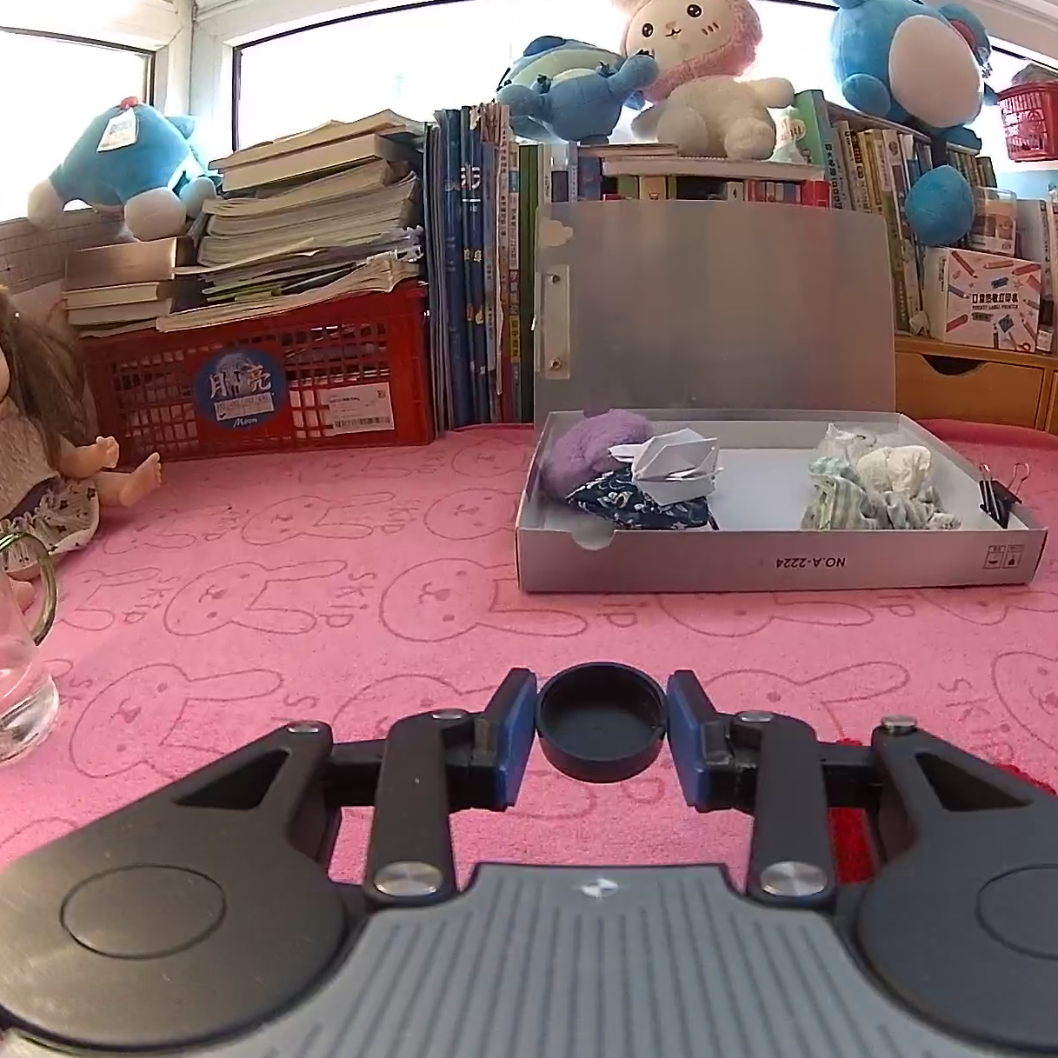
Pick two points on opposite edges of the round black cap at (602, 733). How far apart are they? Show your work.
Actual span ≈ 2.7 cm
Endpoints: (602, 662), (602, 782)
Span in pixels = 782 − 662 = 120 px
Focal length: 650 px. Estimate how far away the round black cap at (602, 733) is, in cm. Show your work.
Depth = focal length × actual span ÷ span in pixels = 650 × 2.7 ÷ 120 = 14.6 cm
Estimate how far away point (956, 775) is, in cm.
8.2
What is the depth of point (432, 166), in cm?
47.8
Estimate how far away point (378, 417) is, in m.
0.55
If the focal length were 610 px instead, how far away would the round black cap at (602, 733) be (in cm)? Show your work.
Depth = focal length × actual span ÷ span in pixels = 610 × 2.7 ÷ 120 = 13.7 cm
